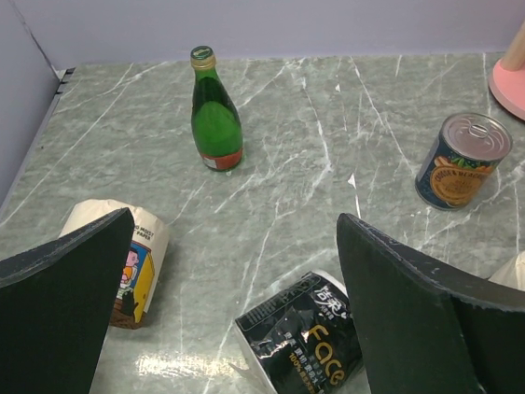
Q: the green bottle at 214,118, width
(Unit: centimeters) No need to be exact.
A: 5 centimetres.
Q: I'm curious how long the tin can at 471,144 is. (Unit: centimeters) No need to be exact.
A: 12 centimetres.
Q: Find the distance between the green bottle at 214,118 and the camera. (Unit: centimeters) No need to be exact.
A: 46 centimetres.
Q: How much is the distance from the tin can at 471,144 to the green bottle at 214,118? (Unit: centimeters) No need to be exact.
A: 30 centimetres.
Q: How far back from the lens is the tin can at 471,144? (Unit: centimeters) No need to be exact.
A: 41 centimetres.
